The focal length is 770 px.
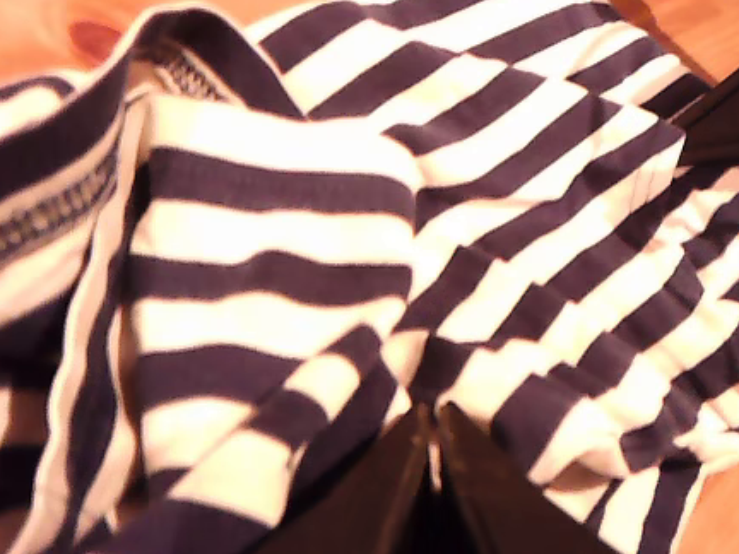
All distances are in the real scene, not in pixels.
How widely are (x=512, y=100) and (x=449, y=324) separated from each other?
77 millimetres

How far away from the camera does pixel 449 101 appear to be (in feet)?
0.719

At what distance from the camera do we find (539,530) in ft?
0.286

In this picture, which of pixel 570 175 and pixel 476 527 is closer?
pixel 476 527

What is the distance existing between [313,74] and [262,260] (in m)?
0.067

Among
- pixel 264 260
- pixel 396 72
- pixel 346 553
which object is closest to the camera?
pixel 346 553

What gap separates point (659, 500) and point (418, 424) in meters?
0.114

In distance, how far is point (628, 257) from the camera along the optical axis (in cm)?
23.1

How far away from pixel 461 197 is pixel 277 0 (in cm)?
10.3

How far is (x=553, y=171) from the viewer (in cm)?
23.0

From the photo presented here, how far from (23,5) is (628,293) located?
0.192m

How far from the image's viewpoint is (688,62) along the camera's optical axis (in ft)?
1.109

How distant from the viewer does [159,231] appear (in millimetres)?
159

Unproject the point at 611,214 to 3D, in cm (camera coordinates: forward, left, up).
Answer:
(23.8, -7.6, 2.0)

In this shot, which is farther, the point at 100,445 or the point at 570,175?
the point at 570,175

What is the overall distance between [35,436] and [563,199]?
0.156m

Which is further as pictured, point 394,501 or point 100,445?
point 100,445

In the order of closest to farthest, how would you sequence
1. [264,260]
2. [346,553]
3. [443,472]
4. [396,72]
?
[346,553] < [443,472] < [264,260] < [396,72]

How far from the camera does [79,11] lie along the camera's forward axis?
232 millimetres

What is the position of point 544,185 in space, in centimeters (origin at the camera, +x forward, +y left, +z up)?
(22.7, -5.2, 2.7)

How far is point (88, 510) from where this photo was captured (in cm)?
13.8

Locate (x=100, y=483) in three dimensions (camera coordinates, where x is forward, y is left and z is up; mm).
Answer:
(139, 47, -36)

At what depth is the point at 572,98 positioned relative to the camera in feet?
0.777
